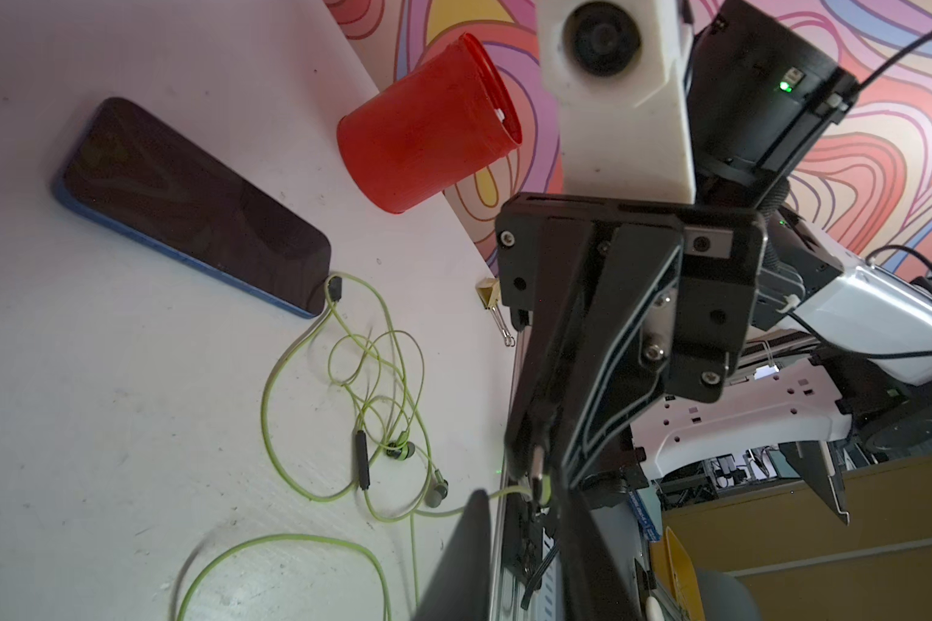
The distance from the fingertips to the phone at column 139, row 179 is 26.0 cm.
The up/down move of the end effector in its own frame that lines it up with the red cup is 3.6 cm up.
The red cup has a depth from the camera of 37.1 cm.
